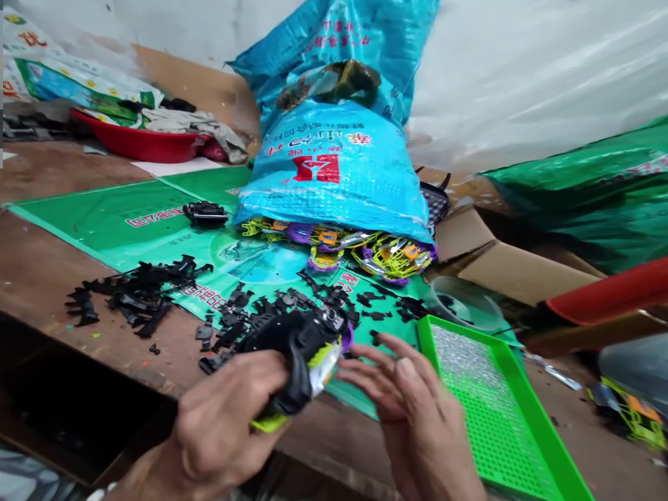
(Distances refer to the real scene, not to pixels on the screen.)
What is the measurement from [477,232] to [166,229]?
660 millimetres

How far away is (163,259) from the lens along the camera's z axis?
13.78 inches

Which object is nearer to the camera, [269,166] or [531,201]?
[269,166]

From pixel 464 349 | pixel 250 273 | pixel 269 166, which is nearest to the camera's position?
pixel 250 273

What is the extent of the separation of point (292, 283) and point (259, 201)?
0.739 ft

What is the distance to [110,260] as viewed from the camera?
308 mm

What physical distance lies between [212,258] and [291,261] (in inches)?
6.26

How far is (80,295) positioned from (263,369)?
0.994 feet

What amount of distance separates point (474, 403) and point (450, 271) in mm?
309

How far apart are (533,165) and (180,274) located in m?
0.735

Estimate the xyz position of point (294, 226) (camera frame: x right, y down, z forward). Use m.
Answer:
(-0.084, -0.066, 0.469)

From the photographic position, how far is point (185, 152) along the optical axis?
2.240 ft

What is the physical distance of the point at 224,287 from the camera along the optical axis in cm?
35.0

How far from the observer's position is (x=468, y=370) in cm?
40.6

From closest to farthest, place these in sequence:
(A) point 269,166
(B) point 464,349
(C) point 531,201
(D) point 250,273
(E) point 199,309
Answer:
(E) point 199,309, (D) point 250,273, (B) point 464,349, (A) point 269,166, (C) point 531,201

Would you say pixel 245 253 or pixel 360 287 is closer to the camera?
pixel 245 253

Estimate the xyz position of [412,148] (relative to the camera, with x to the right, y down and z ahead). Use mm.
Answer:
(211, -382, 731)

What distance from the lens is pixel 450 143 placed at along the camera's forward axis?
68.9 cm

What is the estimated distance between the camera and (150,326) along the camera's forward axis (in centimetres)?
24.9

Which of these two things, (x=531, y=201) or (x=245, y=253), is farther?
(x=531, y=201)

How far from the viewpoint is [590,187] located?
55.2 centimetres

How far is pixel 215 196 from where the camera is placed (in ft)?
1.975

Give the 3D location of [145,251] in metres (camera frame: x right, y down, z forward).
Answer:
(-0.336, 0.000, 0.351)
